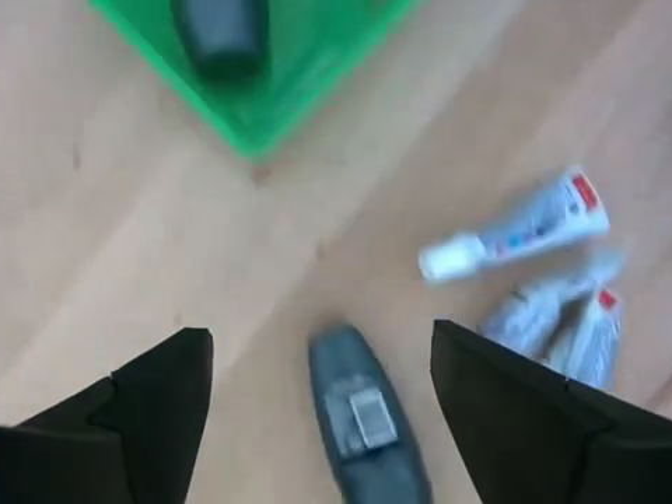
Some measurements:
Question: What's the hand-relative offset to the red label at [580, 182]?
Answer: 14.5 centimeters right / 1.2 centimeters up / 13.4 centimeters forward

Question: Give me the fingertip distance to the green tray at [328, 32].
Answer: approximately 18.5 centimeters

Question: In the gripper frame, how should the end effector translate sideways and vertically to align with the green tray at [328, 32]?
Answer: 1.5 centimeters right / 8.5 centimeters up

